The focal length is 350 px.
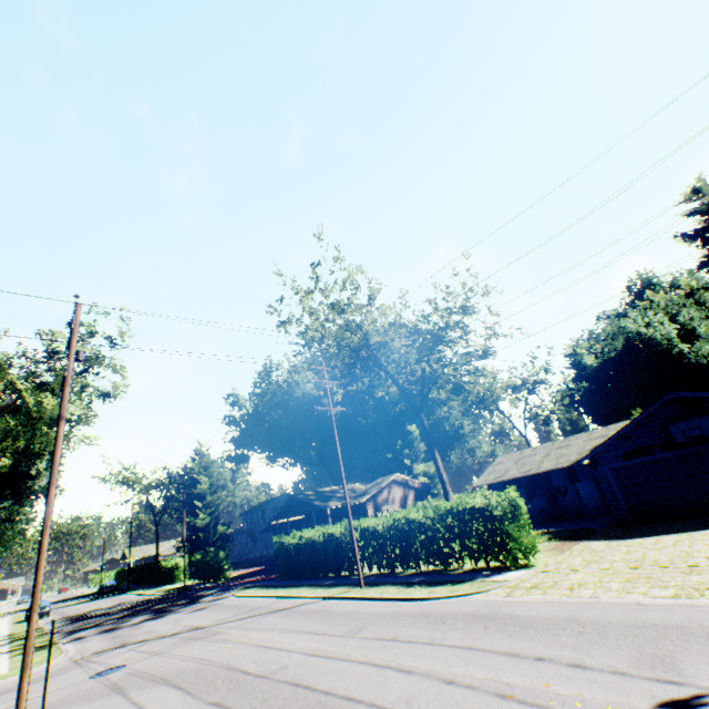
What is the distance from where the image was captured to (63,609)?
42031mm

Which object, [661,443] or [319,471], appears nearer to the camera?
[661,443]

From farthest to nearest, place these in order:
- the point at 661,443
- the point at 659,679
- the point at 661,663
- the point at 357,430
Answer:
the point at 357,430 → the point at 661,443 → the point at 661,663 → the point at 659,679

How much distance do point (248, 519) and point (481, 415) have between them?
172 feet

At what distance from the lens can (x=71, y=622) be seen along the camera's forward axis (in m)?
28.9

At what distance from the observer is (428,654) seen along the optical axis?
8.22 meters

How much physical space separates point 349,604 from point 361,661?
22.1ft

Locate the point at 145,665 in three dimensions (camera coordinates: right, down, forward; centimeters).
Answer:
(-720, 1072, 1223)

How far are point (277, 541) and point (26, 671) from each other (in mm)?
19936

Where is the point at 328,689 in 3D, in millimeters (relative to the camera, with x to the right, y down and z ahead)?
(-555, 7145, 7559)

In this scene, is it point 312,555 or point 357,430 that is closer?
point 312,555

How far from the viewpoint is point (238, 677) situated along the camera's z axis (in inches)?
369

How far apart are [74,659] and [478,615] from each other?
17474 millimetres

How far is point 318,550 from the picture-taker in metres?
23.5

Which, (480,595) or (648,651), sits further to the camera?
(480,595)

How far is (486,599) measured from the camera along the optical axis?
36.9 feet

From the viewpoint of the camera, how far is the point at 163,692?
937 centimetres

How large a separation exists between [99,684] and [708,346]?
178ft

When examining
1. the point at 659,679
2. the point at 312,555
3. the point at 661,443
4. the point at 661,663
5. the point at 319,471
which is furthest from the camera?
the point at 319,471

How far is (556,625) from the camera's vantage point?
325 inches

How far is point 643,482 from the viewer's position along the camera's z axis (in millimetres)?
19062

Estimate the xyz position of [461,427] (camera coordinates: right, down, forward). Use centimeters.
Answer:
(2017, 1369, 6688)

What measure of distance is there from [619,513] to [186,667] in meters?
21.7
